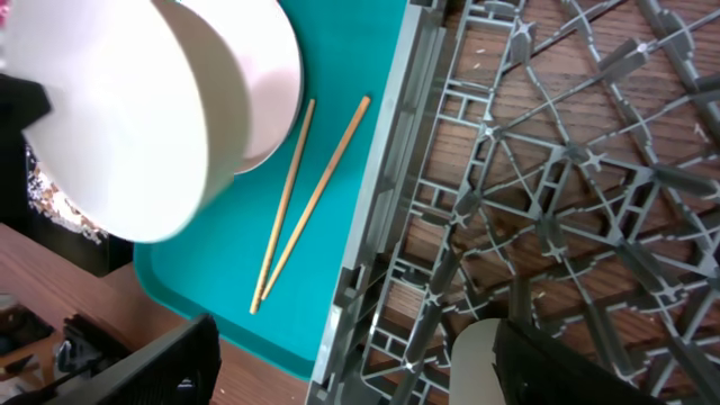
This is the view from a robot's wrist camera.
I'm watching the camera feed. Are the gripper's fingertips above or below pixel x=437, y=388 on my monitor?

Above.

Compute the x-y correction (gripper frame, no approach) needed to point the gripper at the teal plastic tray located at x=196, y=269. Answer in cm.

Left by 19.6 cm; down by 18.6 cm.

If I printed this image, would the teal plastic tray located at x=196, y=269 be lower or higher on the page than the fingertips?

Higher.

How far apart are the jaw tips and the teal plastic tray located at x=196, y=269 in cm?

39.8 cm.

